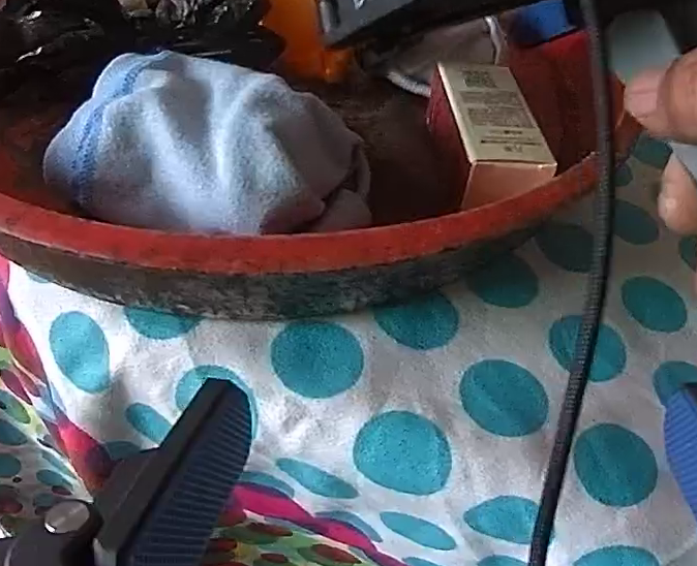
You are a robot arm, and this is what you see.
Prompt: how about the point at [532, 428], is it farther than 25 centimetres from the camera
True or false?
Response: false

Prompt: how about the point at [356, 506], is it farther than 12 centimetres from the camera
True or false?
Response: true

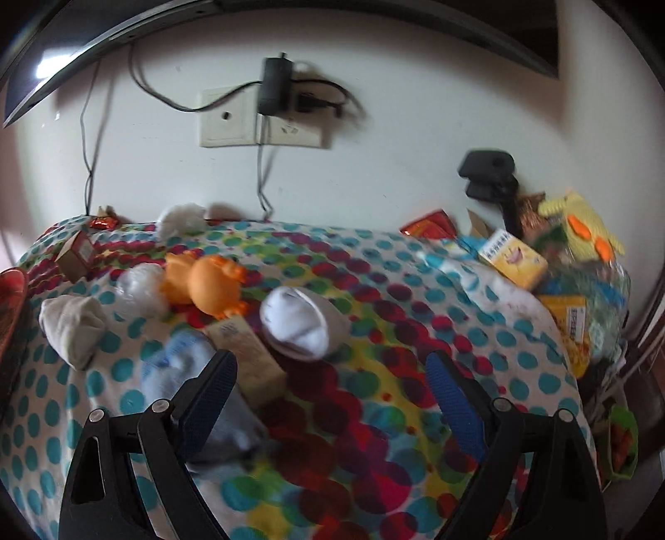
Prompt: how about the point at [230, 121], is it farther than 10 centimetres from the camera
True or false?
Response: true

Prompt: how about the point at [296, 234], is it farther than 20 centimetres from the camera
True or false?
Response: true

